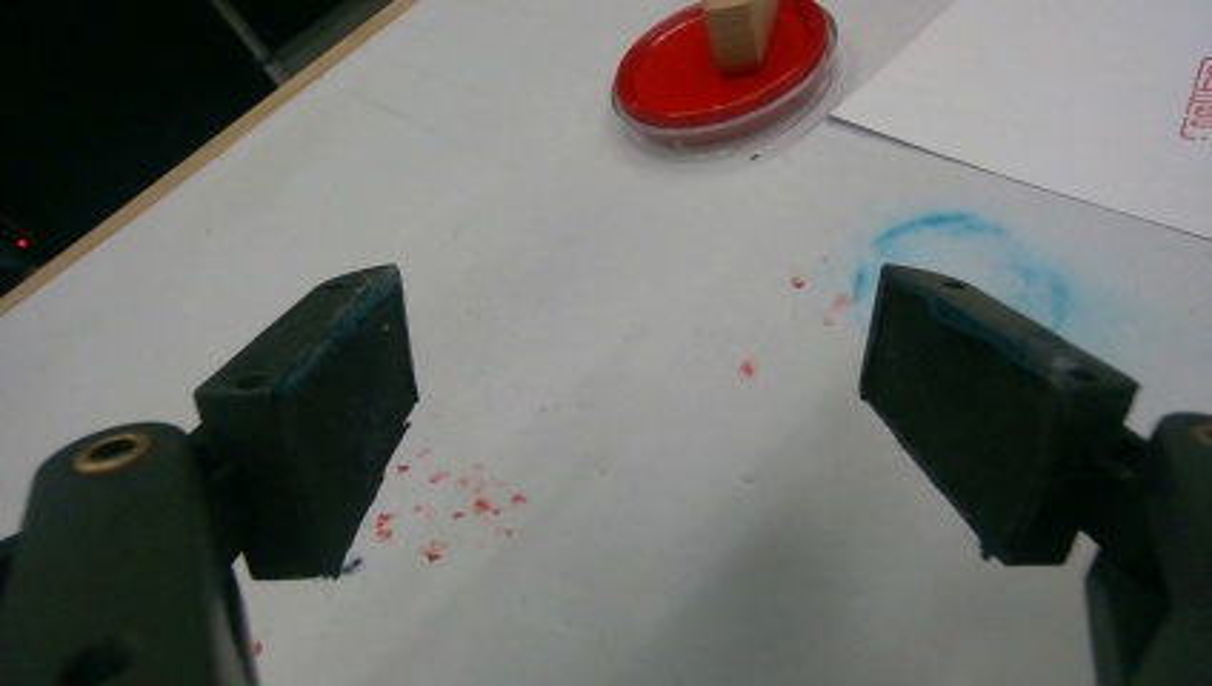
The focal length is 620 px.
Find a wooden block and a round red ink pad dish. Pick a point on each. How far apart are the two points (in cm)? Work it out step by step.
Wooden block: at (733, 41), depth ≈ 19.9 cm
Round red ink pad dish: at (687, 107), depth ≈ 20.6 cm
Gap in the image plane ≈ 2.3 cm
Depth gap = 20.6 − 19.9 = 0.7 cm
Straight-line distance = √(gap in the image plane² + depth gap²) = √(2.3² + 0.7²) = 2.4 cm
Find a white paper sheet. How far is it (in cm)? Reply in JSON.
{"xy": [1053, 92], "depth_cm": 17.3}
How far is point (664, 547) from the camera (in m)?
0.138
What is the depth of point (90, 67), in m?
1.314
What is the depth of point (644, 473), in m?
0.150
